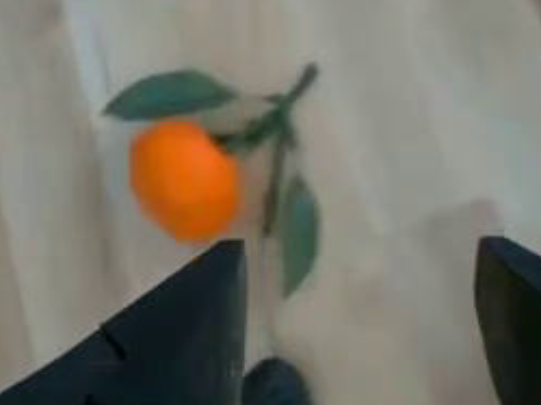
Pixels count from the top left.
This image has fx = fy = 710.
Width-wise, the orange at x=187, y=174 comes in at 4.2 cm.
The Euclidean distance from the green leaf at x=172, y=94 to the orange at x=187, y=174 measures 3.9 cm.
